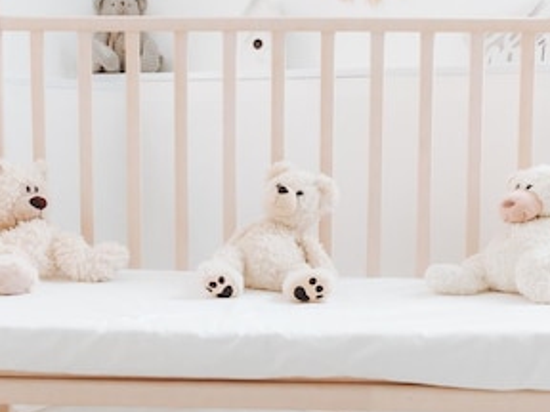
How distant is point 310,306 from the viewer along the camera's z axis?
156 cm

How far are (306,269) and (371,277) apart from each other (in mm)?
287

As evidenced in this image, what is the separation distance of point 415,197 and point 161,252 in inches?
25.9

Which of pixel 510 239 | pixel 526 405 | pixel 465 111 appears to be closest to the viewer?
pixel 526 405

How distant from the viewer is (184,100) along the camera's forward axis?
1.94 metres

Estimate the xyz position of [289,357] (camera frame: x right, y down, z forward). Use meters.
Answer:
(0.02, 0.21, 1.37)

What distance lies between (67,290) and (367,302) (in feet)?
1.69

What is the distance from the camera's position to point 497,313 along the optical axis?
1467 mm

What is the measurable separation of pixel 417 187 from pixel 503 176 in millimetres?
177

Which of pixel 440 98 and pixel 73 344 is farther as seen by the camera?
pixel 440 98

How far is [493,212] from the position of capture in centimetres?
208

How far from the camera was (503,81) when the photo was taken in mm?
2024

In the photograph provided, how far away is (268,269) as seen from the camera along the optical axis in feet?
5.70

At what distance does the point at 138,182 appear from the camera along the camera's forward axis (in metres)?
1.96

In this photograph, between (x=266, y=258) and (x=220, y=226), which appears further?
(x=220, y=226)

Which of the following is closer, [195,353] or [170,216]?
[195,353]

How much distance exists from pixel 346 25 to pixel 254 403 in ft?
2.63

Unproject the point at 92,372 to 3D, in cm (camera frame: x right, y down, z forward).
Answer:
(-26, 24, 140)

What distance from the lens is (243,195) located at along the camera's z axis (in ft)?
7.61

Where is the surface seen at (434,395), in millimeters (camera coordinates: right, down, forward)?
(221, 264, 1364)

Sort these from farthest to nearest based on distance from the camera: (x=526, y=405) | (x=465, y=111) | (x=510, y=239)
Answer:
(x=465, y=111), (x=510, y=239), (x=526, y=405)

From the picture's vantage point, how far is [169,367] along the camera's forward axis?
1382mm

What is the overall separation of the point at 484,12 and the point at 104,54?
0.95m
